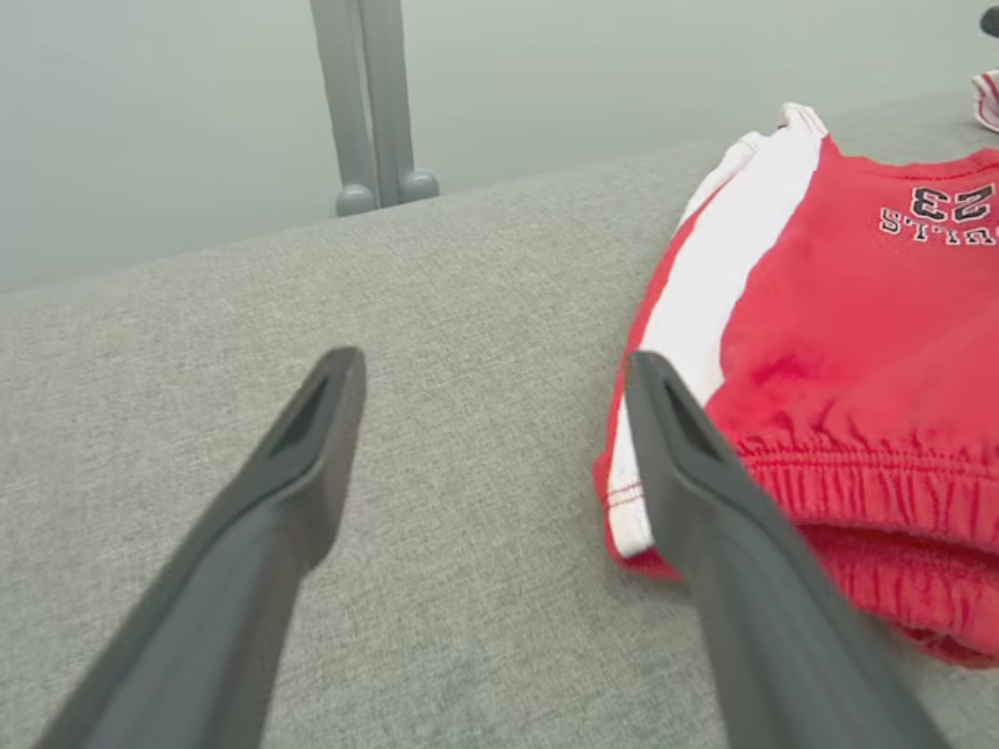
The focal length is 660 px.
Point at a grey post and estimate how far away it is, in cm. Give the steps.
Location: (359, 31)
Edge pixels: (316, 41), (403, 29)
Size in pixels = sqrt((403 - 316)**2 + (41 - 29)**2) = 88 px
True size ~ 7.9 cm
Depth = focal length * true size / size in pixels = 660 * 7.9 / 88 = 59.2 cm
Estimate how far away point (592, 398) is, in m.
0.239
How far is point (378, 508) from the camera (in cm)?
20.6
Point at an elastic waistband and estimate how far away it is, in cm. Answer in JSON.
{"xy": [896, 520], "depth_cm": 14.1}
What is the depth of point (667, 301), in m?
0.237
